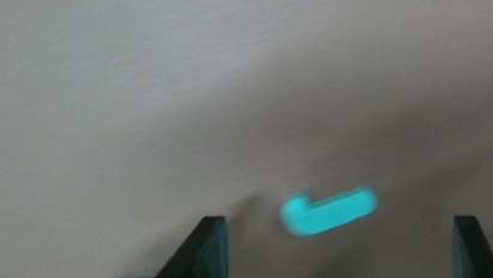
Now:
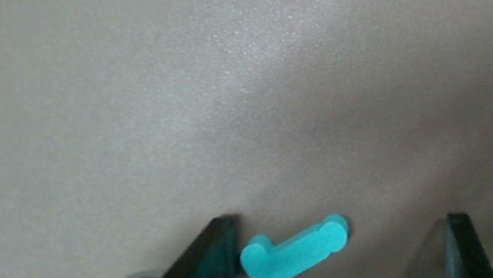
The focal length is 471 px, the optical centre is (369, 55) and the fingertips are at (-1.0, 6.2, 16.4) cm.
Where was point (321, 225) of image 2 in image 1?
[353, 193]
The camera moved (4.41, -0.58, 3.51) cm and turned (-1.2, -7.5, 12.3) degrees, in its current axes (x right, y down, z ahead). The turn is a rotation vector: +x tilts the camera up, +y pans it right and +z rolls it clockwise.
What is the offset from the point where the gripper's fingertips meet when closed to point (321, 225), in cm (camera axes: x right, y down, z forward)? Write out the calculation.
In image 1: (353, 193)
Lens distortion: small
With the camera's turn undone = (353, 193) rotated by (1.2, 7.5, -12.3) degrees = (443, 177)
Shift in x = 443 - 321 = 122 px
Pixels from centre = 443 - 369 = 74 px
Depth = (focal length · move right - pixels from centre · move ahead) / shift = (471 · 4.41 - 74 · 3.51) / 122 = (2077.11 - 259.74) / 122 = 1817.37 / 122 = 14.9 cm
Right of the camera = (x - centre x) · depth / focal length = (321 - 369) · 14.9 / 471 = -1.5 cm
Down from the camera = (y - centre y) · depth / focal length = (225 - 55) · 14.9 / 471 = 5.4 cm
From the fingertips = (right, down, depth) - fingertips = (-1.5, 5.4, 14.9) - (-1.0, 6.2, 16.4) = (-0.5, -0.8, -1.5) cm
Between the fingers? yes
